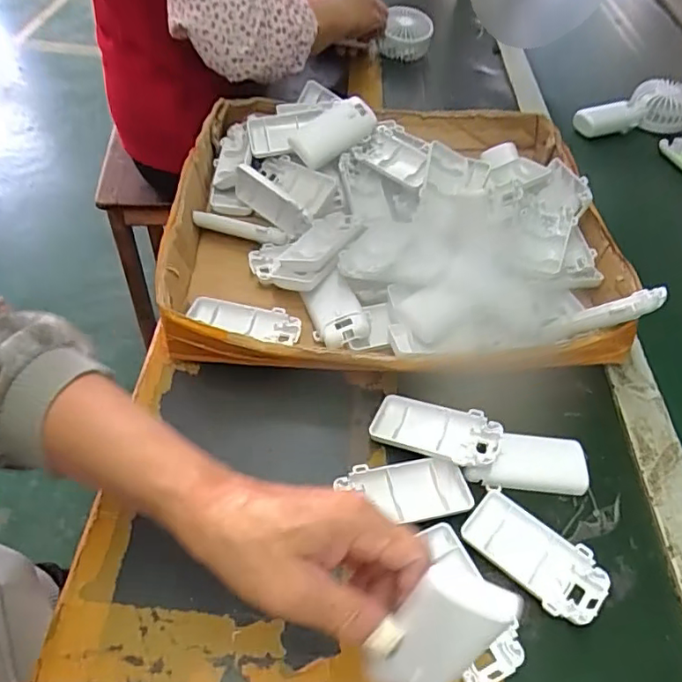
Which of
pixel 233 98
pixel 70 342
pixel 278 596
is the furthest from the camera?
pixel 233 98

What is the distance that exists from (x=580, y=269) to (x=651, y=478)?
0.20 meters

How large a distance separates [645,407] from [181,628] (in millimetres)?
392

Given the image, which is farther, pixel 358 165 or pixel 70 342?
pixel 358 165

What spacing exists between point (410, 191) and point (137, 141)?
1.607ft

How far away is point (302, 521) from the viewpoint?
26.5 cm

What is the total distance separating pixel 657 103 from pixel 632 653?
727mm

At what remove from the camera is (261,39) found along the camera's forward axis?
61.2 centimetres

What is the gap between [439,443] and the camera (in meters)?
0.42

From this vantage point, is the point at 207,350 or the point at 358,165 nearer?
the point at 207,350

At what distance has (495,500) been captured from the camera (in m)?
0.40

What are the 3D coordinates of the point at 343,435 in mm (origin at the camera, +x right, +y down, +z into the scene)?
(2, 76, 448)

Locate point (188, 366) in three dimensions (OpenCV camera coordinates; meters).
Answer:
(-0.126, 0.022, 0.466)

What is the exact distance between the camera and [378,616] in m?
0.27

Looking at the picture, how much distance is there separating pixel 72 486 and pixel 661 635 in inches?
41.95

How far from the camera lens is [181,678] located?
32.1 centimetres

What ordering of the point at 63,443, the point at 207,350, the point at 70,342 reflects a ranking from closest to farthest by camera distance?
the point at 63,443 → the point at 70,342 → the point at 207,350

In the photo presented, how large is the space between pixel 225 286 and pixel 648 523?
0.40 m

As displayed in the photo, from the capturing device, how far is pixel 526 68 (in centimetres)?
81.6

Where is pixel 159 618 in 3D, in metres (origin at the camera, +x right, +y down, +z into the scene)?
(-0.110, 0.169, 0.341)

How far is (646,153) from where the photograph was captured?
75.4cm

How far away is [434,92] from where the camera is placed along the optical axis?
0.98 metres

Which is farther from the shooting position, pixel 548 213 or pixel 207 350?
pixel 548 213
